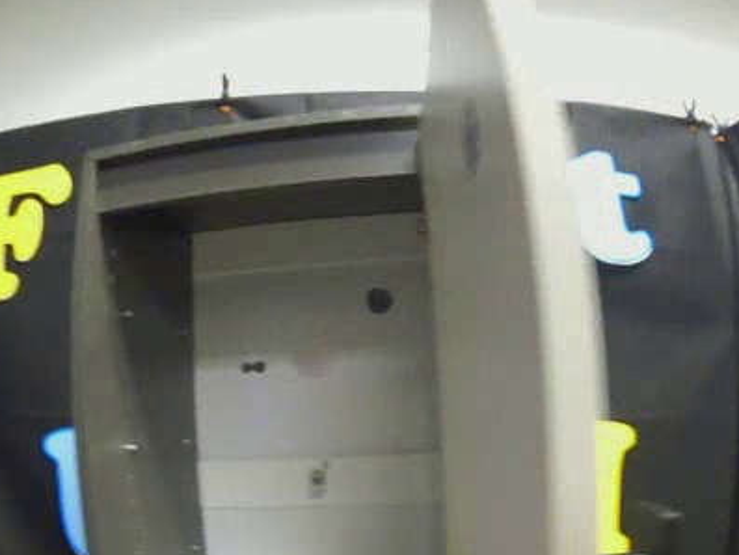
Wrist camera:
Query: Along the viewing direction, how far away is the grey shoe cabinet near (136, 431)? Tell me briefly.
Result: Estimated at 61.3 cm.
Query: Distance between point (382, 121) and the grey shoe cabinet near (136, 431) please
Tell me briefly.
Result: Looks like 45.5 cm.
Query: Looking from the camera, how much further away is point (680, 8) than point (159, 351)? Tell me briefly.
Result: 68.9 cm, approximately.
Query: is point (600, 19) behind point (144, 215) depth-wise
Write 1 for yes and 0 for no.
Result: 1
